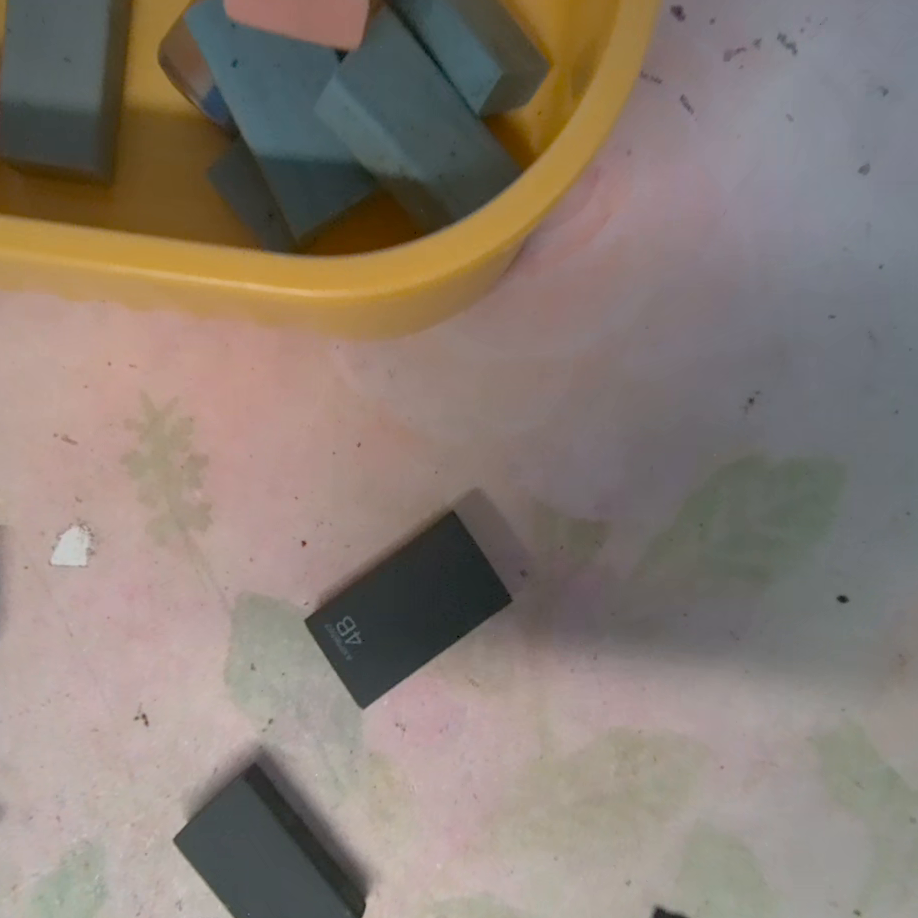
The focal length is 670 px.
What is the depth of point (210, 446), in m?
0.172
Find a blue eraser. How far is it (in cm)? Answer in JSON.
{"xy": [392, 105], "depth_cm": 13.3}
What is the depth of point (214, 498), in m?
0.172
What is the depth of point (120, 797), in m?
0.176
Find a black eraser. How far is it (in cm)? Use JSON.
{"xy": [432, 588], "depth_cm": 16.1}
